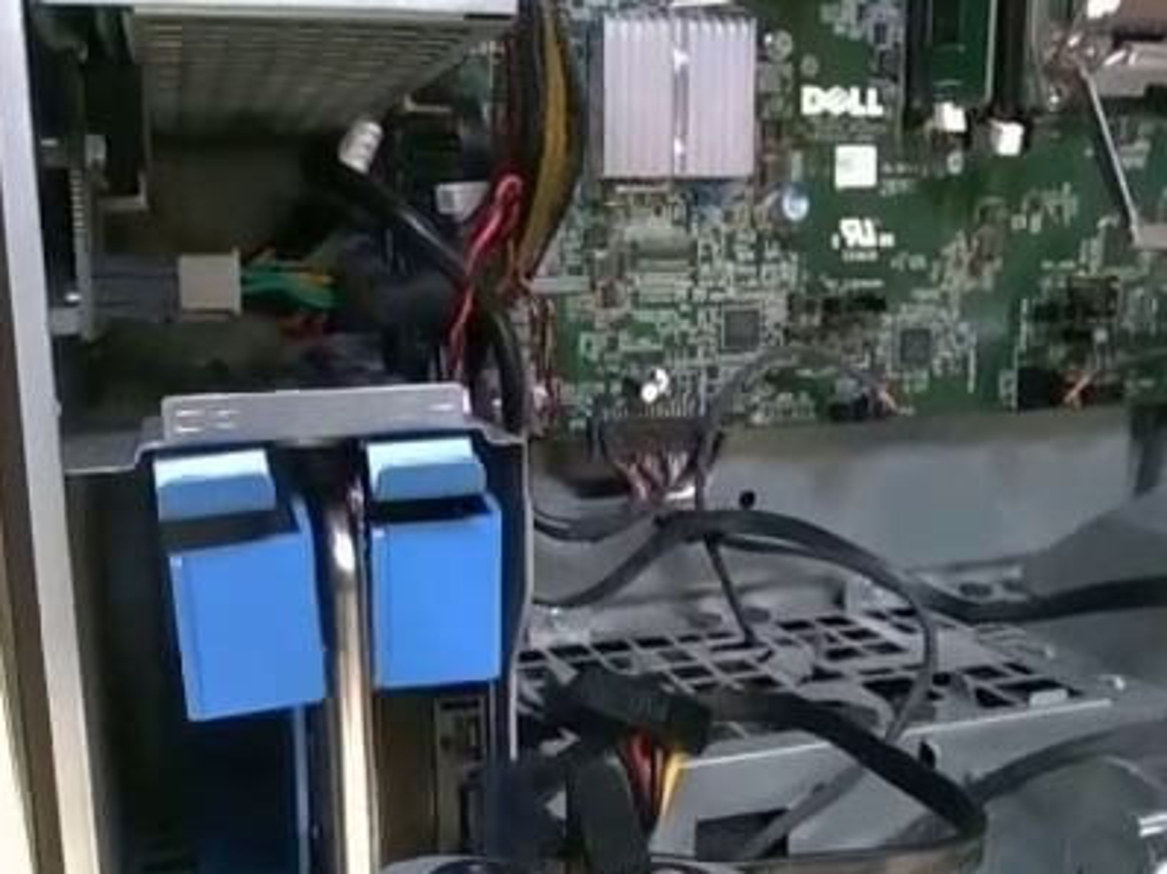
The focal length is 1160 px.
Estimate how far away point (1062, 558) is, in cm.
32.0
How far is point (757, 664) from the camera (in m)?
0.32
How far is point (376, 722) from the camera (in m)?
0.19
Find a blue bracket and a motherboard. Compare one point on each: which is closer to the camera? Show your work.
Blue bracket: pixel (238, 538), depth ≈ 17.0 cm
Motherboard: pixel (1021, 16), depth ≈ 33.4 cm
Depths: 17.0 < 33.4
Closer: blue bracket
